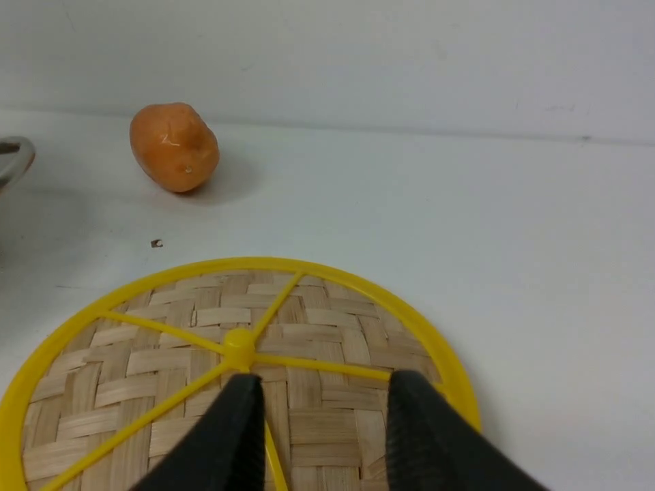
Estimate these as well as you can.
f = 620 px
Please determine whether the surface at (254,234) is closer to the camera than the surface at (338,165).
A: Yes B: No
A

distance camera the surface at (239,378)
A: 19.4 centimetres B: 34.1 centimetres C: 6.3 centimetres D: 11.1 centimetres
D

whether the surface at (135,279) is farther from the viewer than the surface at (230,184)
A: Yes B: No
B

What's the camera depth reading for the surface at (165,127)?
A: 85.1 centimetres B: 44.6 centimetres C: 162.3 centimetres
B

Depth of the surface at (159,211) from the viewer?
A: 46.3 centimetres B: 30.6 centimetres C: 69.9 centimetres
A

